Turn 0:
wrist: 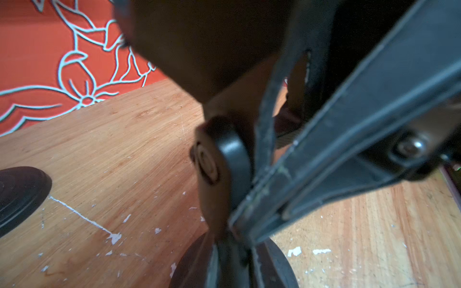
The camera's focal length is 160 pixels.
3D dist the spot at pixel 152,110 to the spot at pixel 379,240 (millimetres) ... 459
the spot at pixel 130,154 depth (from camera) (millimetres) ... 281
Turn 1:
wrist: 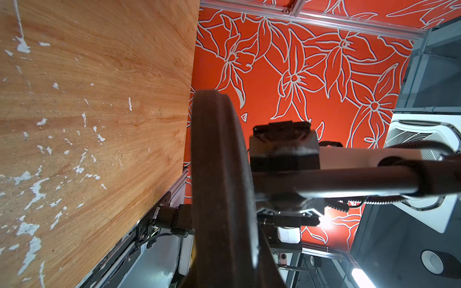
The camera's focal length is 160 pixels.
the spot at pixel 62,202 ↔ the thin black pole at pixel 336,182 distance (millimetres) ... 342
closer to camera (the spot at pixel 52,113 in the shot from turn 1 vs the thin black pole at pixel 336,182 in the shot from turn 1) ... thin black pole at pixel 336,182 in the shot from turn 1
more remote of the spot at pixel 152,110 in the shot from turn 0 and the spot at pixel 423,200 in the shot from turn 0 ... spot at pixel 152,110 in the shot from turn 0
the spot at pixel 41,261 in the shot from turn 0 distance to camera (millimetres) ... 160
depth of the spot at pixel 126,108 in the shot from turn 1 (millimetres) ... 331
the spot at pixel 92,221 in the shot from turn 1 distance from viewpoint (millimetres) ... 291
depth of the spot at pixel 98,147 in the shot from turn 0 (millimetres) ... 291
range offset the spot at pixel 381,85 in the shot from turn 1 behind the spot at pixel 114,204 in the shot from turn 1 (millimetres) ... 388
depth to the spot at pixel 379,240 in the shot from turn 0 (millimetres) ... 180
